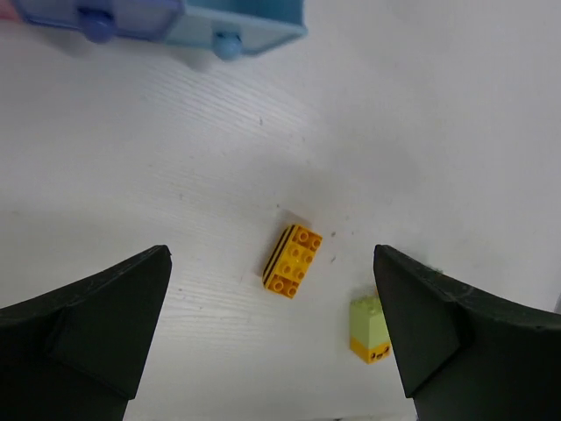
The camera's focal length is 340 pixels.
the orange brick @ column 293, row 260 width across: 3.6 cm
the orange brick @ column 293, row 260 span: 6.3 cm
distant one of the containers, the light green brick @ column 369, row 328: the light green brick
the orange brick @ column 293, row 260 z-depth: 30.1 cm
